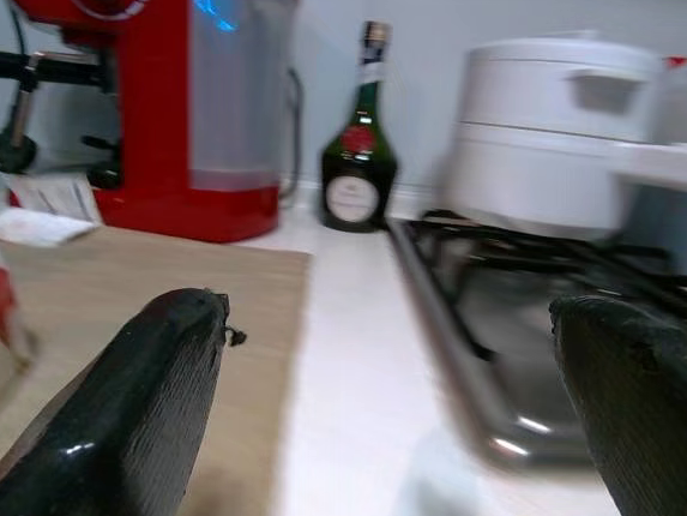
Measured from the camera, the farther of the spot at pixel (282, 107) and the spot at pixel (205, 279) is the spot at pixel (282, 107).
Between the spot at pixel (401, 389) and the spot at pixel (309, 262), the object deeper in the scene is the spot at pixel (309, 262).
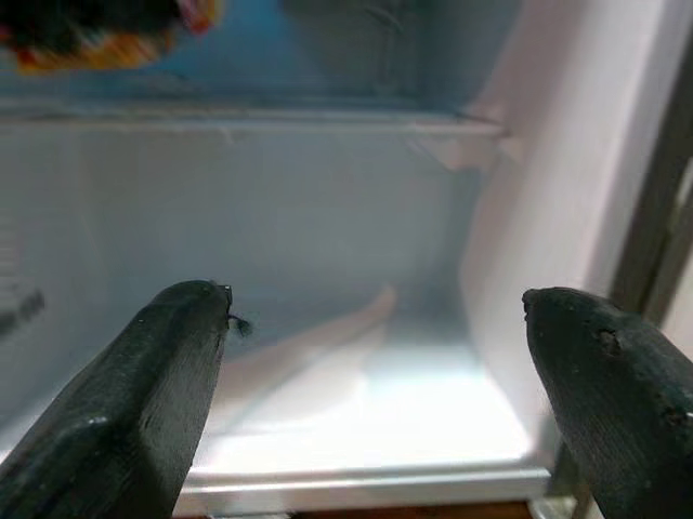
Measured from the camera, the farther of the spot at pixel (622, 437) and the spot at pixel (220, 293) is the spot at pixel (220, 293).
Between the spot at pixel (428, 148) and the spot at pixel (578, 200), the object deeper in the scene is the spot at pixel (428, 148).
